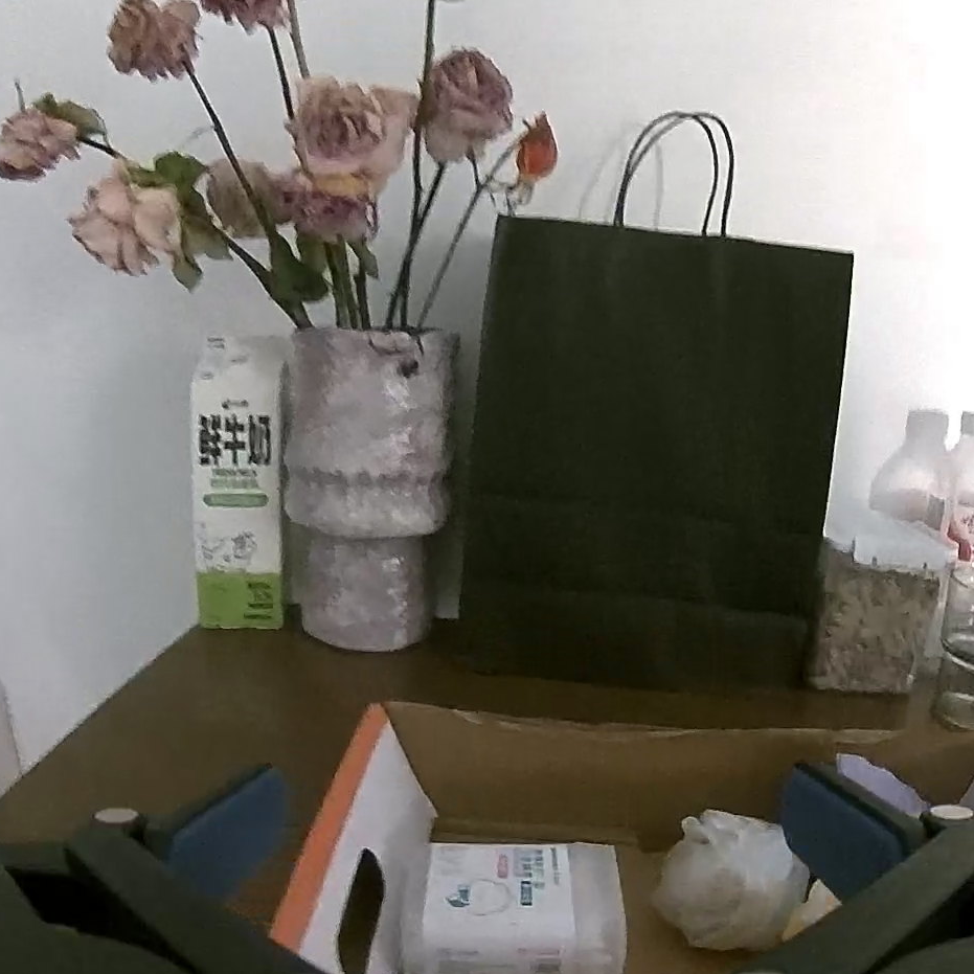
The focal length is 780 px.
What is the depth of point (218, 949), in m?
0.064
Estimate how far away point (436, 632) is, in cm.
63.3
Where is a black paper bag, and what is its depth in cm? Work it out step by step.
Position in the image: (652, 461)
Edge pixels: (479, 380), (836, 417)
Size in the image = sqrt((836 - 479)^2 + (417 - 380)^2) = 359 px
Actual size ≈ 24.7 cm
Distance from the camera = focal length * actual size / size in the image = 780 * 24.7 / 359 = 53.7 cm
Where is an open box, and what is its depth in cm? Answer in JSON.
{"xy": [437, 796], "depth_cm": 37.8}
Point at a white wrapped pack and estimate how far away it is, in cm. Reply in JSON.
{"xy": [516, 906], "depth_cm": 27.4}
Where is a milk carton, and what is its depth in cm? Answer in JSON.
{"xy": [241, 493], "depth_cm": 57.6}
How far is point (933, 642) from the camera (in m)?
0.577
